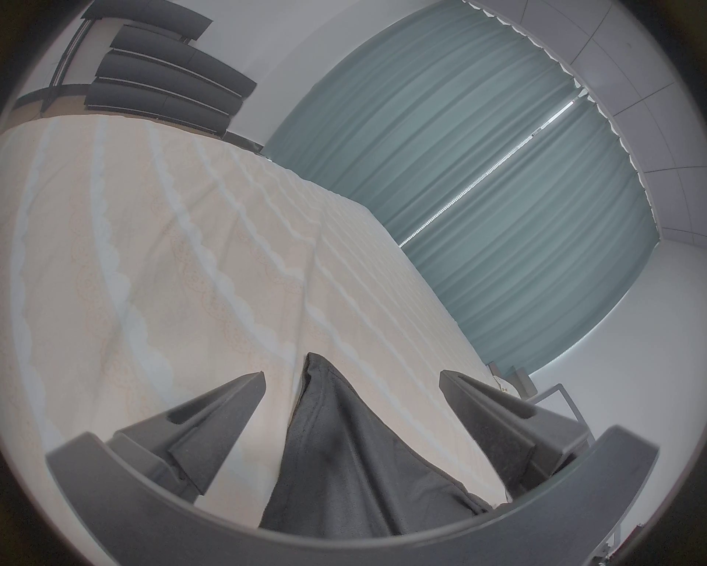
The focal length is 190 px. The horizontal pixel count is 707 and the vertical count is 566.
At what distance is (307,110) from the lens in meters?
1.349

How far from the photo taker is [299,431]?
10.3 centimetres

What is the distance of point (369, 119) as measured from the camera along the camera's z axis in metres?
1.222

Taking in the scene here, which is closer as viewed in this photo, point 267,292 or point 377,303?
point 267,292

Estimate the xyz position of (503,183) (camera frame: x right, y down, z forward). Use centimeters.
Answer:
(105.8, -70.2, 103.1)

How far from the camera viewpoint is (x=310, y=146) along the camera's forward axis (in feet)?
4.698

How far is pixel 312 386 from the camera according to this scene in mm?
132

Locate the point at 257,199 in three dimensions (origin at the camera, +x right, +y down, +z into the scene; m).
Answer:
(-0.136, -0.119, 0.242)

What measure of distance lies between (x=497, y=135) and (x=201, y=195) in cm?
173.4

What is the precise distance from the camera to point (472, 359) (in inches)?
31.15

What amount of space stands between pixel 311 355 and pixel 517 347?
75.58 inches

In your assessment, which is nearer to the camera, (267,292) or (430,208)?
(267,292)

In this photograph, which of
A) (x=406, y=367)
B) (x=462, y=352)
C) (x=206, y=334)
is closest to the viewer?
(x=206, y=334)

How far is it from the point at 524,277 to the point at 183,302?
173.4 cm

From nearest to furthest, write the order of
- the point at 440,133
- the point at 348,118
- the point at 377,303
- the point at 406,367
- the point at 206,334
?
the point at 206,334, the point at 406,367, the point at 377,303, the point at 440,133, the point at 348,118

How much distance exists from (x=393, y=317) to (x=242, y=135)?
6.770ft

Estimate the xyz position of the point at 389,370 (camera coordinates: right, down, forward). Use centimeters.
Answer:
(4.7, 11.4, 23.4)

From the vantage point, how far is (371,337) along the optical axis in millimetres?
250

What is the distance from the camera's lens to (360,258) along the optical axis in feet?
1.380

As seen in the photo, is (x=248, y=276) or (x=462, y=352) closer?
(x=248, y=276)

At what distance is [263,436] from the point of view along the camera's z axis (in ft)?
0.286

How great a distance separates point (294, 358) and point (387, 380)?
5.13 inches

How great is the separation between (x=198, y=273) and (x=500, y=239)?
62.14 inches
